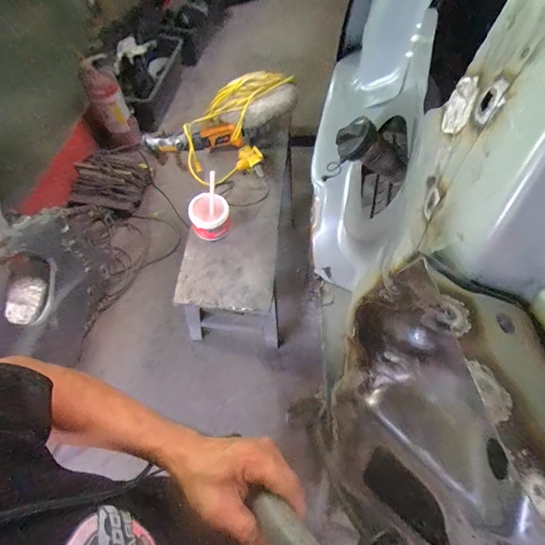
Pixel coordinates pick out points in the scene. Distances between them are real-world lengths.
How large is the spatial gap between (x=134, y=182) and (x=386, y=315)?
1551 mm

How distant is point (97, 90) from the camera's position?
63.70 inches

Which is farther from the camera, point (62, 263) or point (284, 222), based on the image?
point (284, 222)

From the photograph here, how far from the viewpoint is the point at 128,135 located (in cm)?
189.0

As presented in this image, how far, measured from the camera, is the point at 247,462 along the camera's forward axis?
0.303 meters

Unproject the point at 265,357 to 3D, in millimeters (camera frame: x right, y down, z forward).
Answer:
(-28, 337, 1417)

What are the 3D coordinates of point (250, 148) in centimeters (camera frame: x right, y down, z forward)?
(-6.7, -38.0, 109.3)

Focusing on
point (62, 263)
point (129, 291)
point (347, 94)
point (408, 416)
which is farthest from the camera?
point (129, 291)

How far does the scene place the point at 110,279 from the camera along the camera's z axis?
61.38 inches

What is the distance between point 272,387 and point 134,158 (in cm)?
123.3

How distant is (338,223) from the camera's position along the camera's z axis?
2.463ft

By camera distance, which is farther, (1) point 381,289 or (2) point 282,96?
(2) point 282,96

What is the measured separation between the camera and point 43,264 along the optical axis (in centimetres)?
134.5

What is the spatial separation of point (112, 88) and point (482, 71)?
5.601ft

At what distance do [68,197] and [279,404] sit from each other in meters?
1.343

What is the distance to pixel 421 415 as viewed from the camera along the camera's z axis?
0.386m

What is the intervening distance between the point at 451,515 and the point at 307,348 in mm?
994

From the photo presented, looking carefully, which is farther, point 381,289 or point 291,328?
point 291,328

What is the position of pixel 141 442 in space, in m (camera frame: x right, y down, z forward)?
(-0.132, 0.171, 0.359)

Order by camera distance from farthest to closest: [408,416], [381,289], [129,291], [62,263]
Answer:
[129,291]
[62,263]
[408,416]
[381,289]

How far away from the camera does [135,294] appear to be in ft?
5.236

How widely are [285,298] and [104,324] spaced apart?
849mm

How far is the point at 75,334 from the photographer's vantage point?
143.8cm
